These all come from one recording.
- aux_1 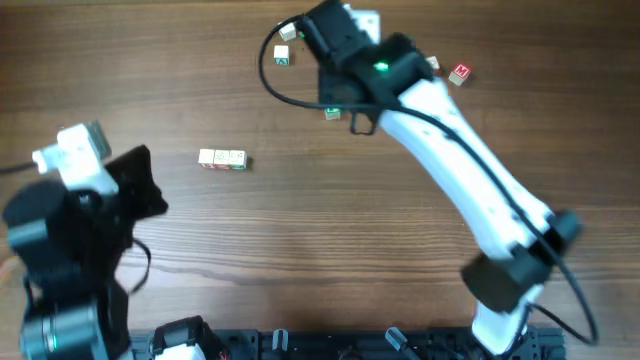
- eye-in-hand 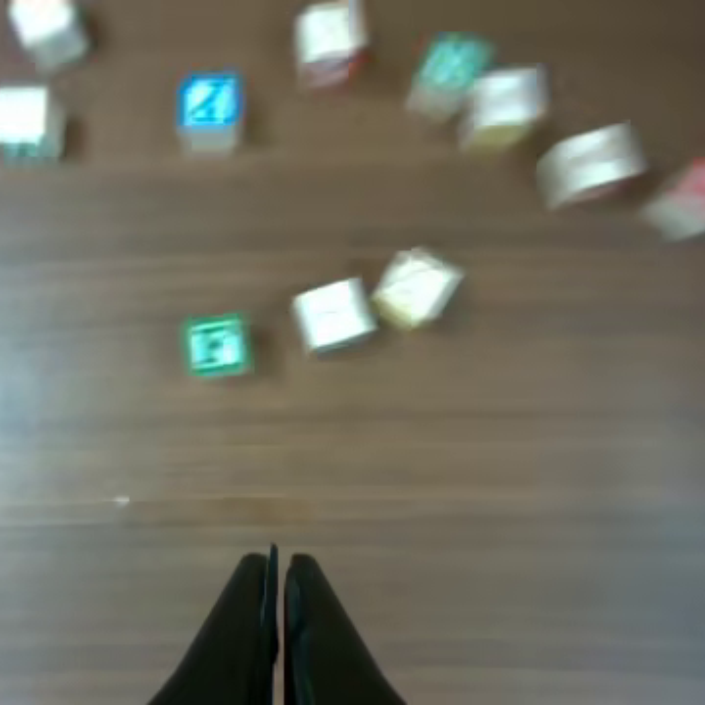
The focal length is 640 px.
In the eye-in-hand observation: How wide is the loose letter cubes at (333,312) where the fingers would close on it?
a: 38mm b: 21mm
a: 38mm
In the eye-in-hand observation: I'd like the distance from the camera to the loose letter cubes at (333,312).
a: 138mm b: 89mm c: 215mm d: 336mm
d: 336mm
